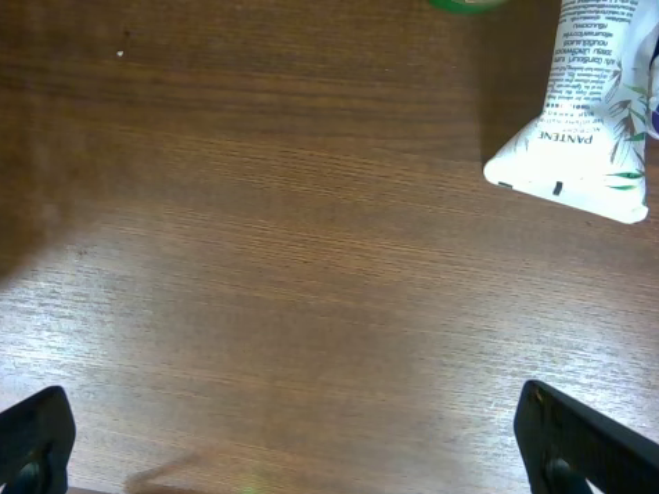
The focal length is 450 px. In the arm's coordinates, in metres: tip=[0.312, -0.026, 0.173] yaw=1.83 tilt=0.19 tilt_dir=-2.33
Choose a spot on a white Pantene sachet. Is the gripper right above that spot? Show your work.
White Pantene sachet: pixel (571, 161)
Where the gripper would land: (326, 218)
Gap right in the image ≈ 0.112 m
Gap up in the image ≈ 0.041 m
Image right, in the arm's axes = (cos(yaw), sin(yaw)) = (cos(1.83), sin(1.83)) = (-0.256, 0.967)
Image up, in the arm's axes = (-sin(yaw), cos(yaw)) = (-0.967, -0.256)
Move = gap right * image right + gap up * image up = 0.112 * (-0.256, 0.967) + 0.041 * (-0.967, -0.256) = (-0.068, 0.098) m
New position = tip + move = (0.312, -0.026) + (-0.068, 0.098) = (0.244, 0.072) m
Distance to move = sqrt((-0.068)^2 + 0.098^2) = 0.119 m
Lined up (within 0.02 m)? 0.119 >= 0.02, so no
